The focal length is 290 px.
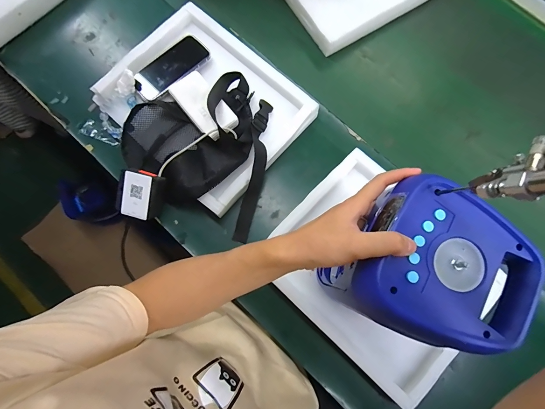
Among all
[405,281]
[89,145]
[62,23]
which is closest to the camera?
[405,281]

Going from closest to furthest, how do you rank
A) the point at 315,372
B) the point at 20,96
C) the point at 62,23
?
the point at 315,372
the point at 62,23
the point at 20,96

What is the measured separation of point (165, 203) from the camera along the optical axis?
54.2 centimetres

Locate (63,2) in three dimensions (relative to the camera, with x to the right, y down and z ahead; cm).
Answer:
(-46.6, -45.0, 63.8)

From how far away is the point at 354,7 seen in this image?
2.024ft

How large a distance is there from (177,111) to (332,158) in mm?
319

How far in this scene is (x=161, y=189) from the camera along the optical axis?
532 mm

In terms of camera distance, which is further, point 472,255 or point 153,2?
point 153,2

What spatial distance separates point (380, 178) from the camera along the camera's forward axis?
12.90 inches

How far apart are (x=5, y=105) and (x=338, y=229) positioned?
1.47 meters

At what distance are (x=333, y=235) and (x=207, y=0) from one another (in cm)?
67.5

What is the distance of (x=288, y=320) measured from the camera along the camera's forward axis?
519 millimetres

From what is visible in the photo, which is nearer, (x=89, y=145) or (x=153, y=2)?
(x=89, y=145)

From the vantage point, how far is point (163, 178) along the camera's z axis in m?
0.52

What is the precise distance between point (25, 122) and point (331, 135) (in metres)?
1.39

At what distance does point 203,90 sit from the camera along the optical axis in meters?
0.55

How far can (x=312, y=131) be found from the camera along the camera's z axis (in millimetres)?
588

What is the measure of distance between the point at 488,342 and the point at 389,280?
0.358ft

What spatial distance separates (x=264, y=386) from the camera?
0.47 m

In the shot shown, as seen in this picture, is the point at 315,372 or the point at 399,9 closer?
the point at 315,372

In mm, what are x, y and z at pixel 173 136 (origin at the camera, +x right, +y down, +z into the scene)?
(-191, -131, 554)

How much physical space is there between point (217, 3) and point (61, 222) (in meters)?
1.18

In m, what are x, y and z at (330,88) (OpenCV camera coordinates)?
(0.133, -0.267, 0.661)
